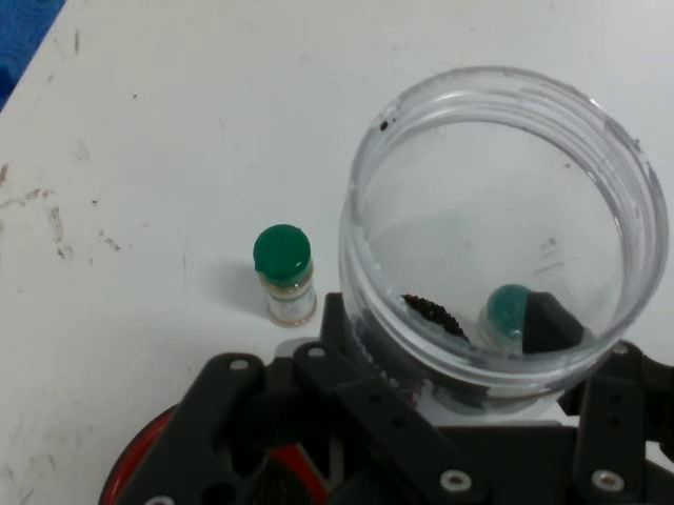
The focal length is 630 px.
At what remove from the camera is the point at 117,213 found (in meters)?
0.531

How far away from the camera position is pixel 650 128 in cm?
56.2

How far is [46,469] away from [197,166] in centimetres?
26.1

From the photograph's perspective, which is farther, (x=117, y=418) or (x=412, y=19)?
(x=412, y=19)

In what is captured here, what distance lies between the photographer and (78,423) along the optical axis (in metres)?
0.457

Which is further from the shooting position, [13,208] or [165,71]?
[165,71]

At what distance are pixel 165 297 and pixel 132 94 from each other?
207mm

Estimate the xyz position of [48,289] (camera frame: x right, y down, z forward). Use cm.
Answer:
(-22.5, 3.0, 50.2)

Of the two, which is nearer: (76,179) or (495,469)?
(495,469)

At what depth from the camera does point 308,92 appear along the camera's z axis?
1.916 feet

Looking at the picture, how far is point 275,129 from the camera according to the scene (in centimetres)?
56.6

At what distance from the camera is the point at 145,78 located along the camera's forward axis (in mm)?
593

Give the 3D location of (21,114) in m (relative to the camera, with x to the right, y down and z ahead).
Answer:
(-0.283, -0.124, 0.577)

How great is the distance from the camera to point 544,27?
0.614m

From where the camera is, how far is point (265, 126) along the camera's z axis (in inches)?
22.35

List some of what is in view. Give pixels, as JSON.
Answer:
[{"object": "jar", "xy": [506, 221]}]

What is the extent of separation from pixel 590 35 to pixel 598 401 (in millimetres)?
575

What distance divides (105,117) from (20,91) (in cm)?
8.8
